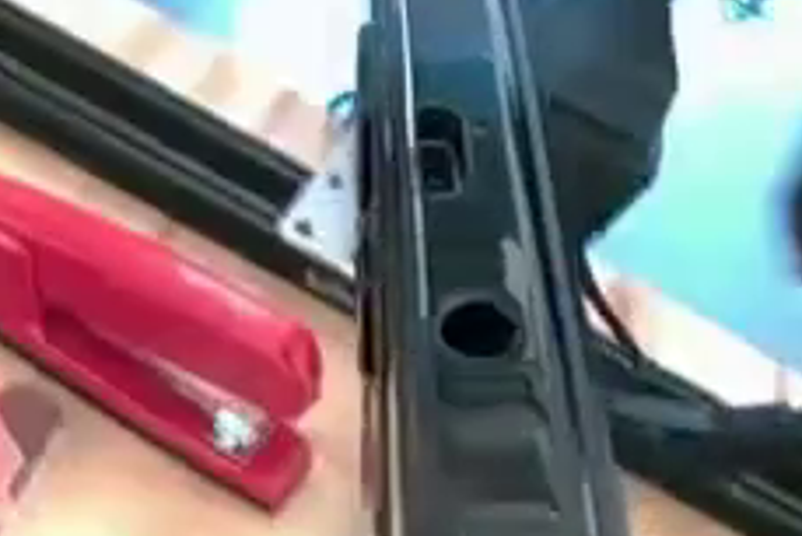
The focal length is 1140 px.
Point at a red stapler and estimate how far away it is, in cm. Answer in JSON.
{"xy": [120, 334], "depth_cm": 45.0}
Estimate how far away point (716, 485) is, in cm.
58.6
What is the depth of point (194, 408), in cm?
46.3
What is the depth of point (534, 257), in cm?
8.4
